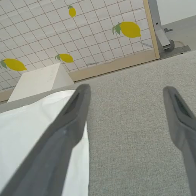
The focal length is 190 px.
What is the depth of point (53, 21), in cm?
80.3
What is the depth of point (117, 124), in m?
0.279
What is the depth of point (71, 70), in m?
0.976
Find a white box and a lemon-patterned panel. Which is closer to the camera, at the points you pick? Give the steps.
White box: at (40, 83), depth ≈ 85.6 cm
Lemon-patterned panel: at (47, 12), depth ≈ 77.5 cm
Comparison: 77.5 < 85.6
Closer to the camera: lemon-patterned panel
